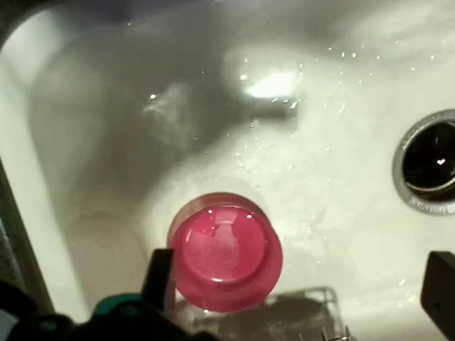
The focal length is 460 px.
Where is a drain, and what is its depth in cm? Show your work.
Position in the image: (449, 156)
Edges: (448, 110), (448, 213)
Size in the image = 213 - 110 = 103 px
Real size: about 10.9 cm
Depth = focal length * real size / size in the image = 460 * 10.9 / 103 = 48.7 cm
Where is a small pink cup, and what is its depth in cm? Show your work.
Position in the image: (222, 236)
Edges: (214, 193), (237, 310)
Size in the image = sqrt((237 - 214)^2 + (310 - 193)^2) = 119 px
Real size: about 13.3 cm
Depth = focal length * real size / size in the image = 460 * 13.3 / 119 = 51.4 cm
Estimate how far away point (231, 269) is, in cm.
52.1
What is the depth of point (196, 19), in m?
0.445
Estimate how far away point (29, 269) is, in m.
0.324
